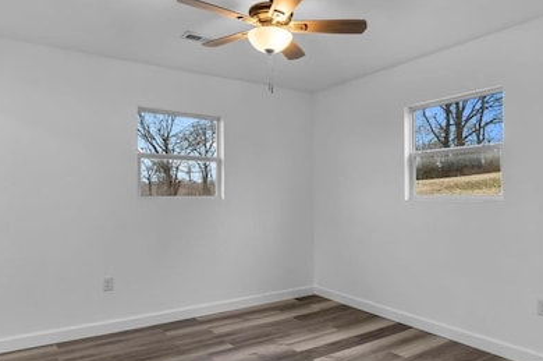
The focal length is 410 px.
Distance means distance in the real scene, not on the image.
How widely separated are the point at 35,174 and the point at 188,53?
5.46 ft

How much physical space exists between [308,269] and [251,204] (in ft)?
3.79

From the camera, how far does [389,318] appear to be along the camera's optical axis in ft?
13.3

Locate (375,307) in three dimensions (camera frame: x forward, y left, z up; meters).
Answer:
(4.22, -1.07, -1.31)

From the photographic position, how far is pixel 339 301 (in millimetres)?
4687

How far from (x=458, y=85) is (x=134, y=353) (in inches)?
136

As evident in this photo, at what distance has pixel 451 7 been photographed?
278cm

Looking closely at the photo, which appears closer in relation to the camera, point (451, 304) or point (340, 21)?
point (340, 21)

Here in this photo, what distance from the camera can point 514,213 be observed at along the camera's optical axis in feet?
10.1

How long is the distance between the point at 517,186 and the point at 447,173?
2.17 ft

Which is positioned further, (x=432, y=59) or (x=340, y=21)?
(x=432, y=59)

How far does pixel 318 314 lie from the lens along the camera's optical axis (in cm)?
426

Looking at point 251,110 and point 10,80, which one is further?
point 251,110

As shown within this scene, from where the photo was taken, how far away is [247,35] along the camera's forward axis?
2.56 meters

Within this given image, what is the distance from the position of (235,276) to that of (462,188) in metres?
2.47

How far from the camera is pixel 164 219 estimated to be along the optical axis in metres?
4.11

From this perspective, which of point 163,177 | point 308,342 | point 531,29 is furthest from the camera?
point 163,177

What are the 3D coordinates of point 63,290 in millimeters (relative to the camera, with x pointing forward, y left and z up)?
(3595, 1788, -949)

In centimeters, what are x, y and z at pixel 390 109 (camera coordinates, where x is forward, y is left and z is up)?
(410, -119, 71)

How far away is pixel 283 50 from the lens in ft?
9.09

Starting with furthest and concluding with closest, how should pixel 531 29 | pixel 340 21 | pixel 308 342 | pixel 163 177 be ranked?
pixel 163 177, pixel 308 342, pixel 531 29, pixel 340 21

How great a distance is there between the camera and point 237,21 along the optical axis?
304cm

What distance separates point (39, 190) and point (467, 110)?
12.2 feet
